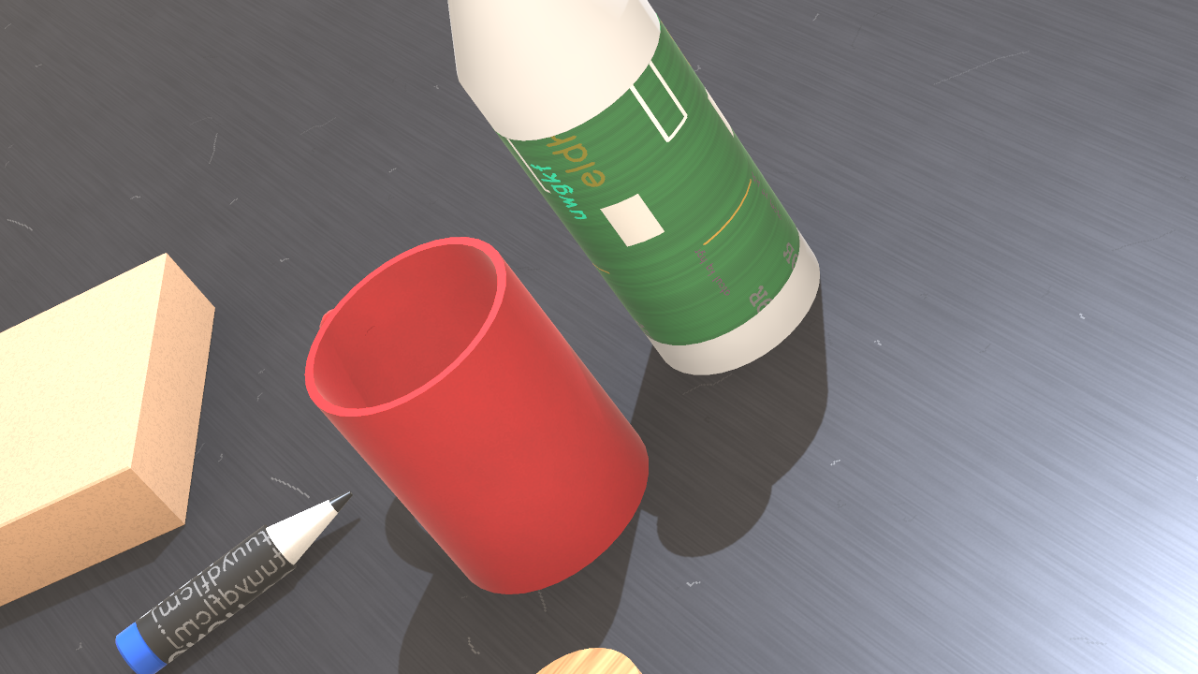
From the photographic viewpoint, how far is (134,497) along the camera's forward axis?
0.891 meters

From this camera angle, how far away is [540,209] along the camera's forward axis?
0.923 metres

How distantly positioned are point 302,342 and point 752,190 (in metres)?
0.234

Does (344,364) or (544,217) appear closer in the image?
(344,364)

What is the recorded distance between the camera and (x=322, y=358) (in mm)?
769

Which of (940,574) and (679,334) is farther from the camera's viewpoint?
(679,334)

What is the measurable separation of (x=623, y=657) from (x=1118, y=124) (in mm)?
246

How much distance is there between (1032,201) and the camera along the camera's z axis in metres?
0.783

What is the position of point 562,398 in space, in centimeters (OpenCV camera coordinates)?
(-1.1, 1.9, 75.4)

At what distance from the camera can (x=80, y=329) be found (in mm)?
966

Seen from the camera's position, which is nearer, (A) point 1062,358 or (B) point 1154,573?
(B) point 1154,573

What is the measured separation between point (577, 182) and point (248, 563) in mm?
187

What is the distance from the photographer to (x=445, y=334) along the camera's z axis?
798 mm

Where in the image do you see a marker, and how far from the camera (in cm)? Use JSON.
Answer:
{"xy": [223, 589], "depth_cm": 83.8}

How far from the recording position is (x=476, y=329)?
2.617 feet

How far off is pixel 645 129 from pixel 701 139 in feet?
0.077

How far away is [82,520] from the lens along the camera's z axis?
89.8 centimetres

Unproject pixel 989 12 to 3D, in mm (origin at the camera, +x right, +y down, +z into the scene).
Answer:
(135, -112, 863)
